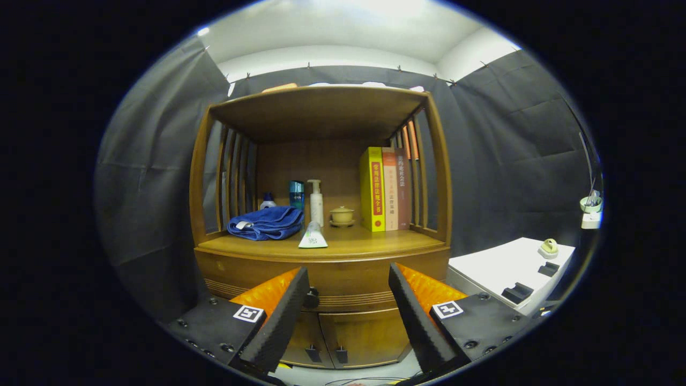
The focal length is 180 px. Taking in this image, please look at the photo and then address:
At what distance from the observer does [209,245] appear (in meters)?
0.291

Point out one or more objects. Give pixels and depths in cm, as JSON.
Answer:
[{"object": "drawer", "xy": [332, 282], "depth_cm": 28.5}, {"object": "tube", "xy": [313, 237], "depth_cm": 36.8}, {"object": "towel", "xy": [266, 222], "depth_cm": 39.6}, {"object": "countertop", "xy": [364, 244], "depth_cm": 36.3}, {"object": "cabinet", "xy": [321, 214], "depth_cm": 60.5}]

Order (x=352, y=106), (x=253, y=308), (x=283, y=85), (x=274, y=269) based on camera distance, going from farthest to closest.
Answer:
1. (x=283, y=85)
2. (x=352, y=106)
3. (x=274, y=269)
4. (x=253, y=308)

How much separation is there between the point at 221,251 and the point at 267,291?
11.25 inches

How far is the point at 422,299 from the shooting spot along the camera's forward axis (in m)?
0.082

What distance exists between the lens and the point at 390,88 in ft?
1.037

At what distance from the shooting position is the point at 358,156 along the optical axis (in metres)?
0.652

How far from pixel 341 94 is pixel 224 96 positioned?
1204 mm

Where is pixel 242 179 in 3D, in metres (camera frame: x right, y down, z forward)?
(-0.365, -0.080, 0.527)

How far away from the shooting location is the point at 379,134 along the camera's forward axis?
60.2cm

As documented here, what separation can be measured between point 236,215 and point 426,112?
627 mm

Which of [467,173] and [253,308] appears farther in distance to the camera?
[467,173]

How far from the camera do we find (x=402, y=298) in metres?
0.095

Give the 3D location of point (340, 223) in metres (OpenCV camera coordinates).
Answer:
(-0.025, 0.088, 0.572)

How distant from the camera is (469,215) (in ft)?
3.382

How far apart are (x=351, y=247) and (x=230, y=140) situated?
0.493 meters

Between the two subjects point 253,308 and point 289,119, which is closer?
point 253,308

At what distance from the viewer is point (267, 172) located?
62.7cm
